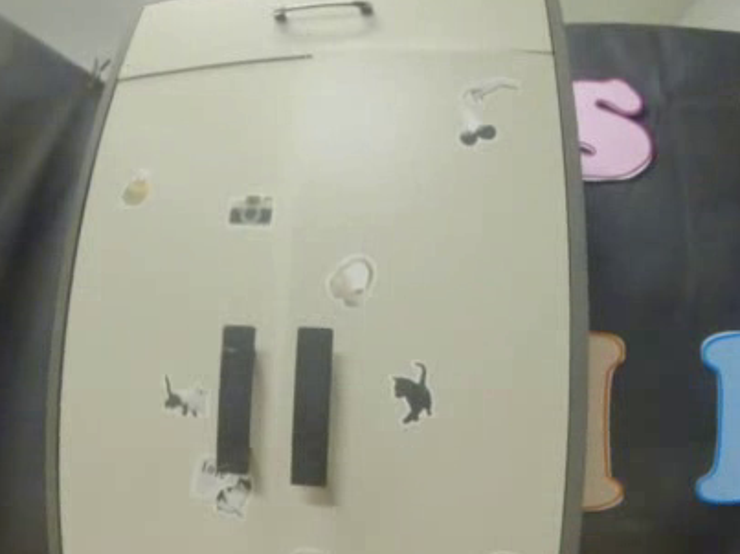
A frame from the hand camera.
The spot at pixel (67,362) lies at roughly 56 cm from the camera.
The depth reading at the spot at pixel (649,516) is 79 cm.
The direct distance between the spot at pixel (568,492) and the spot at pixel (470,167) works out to 35 cm.
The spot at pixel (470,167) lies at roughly 55 cm from the camera.
